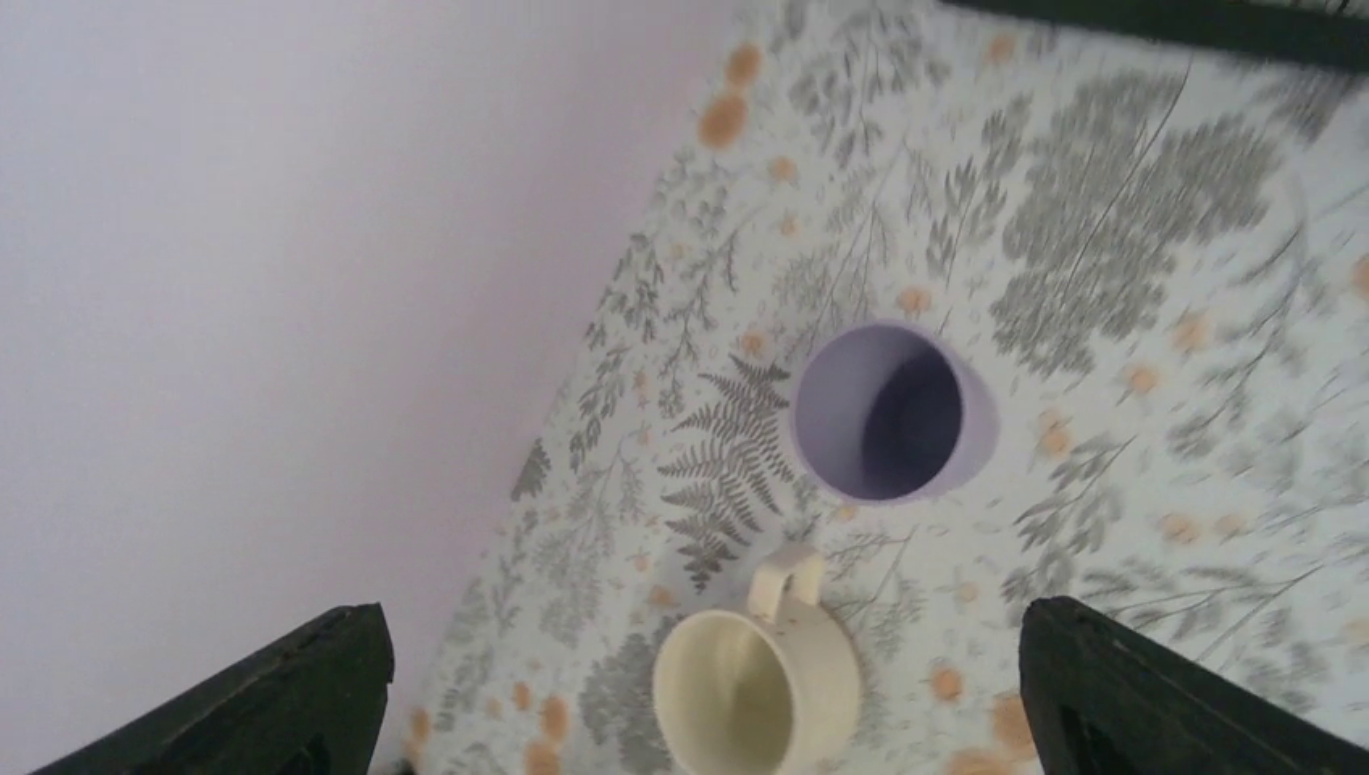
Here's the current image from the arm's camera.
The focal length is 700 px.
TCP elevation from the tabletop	12.0 in.
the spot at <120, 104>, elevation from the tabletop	12.1 in.
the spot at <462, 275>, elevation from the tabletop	4.7 in.
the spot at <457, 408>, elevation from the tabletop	3.2 in.
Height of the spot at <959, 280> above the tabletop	0.0 in.
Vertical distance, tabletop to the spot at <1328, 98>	0.0 in.
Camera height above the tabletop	15.1 in.
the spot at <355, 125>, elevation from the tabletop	8.5 in.
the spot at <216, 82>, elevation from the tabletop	11.0 in.
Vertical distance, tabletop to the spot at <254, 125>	10.2 in.
